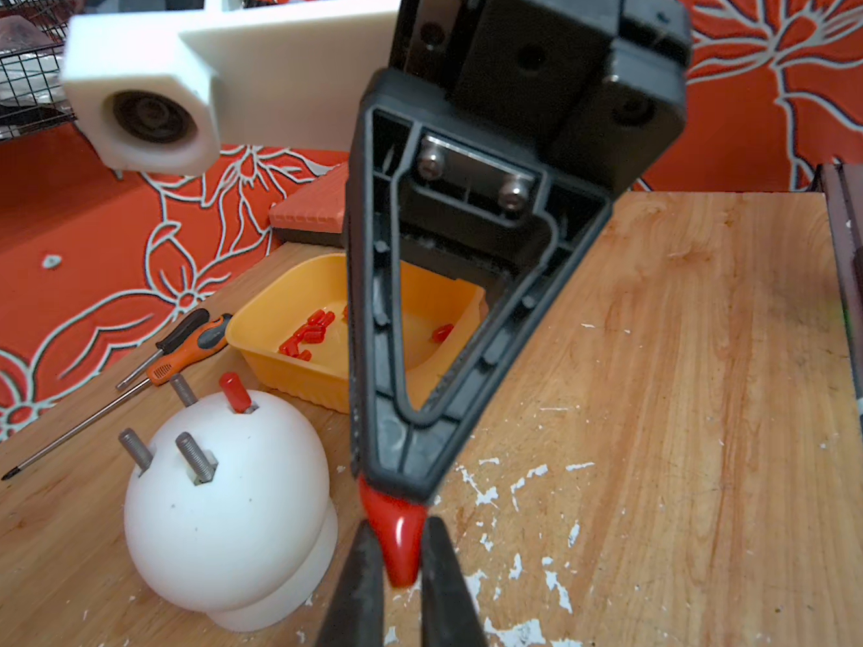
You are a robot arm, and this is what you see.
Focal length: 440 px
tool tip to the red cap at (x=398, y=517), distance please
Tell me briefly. Measured at the fingertips, my distance to the red cap at (x=398, y=517) is 1.0 cm.
